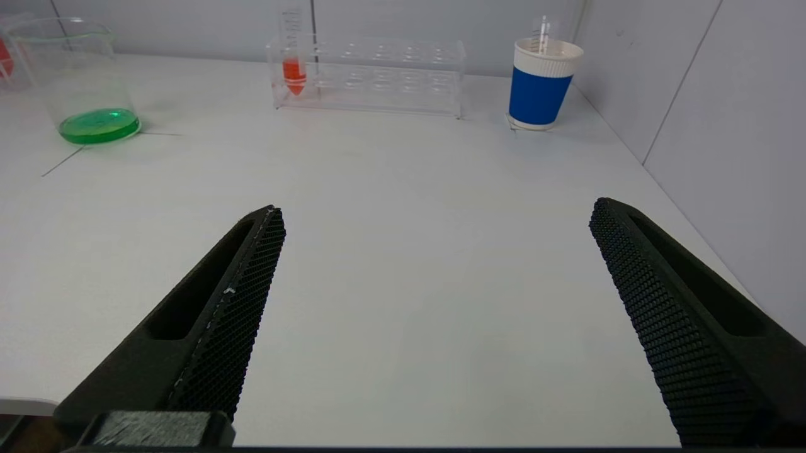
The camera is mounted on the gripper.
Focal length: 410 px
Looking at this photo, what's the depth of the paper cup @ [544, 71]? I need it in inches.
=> The depth is 17.7in.
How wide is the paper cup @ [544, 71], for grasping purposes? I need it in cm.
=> It measures about 6.2cm.
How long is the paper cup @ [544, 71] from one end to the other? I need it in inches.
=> It measures roughly 4.3in.
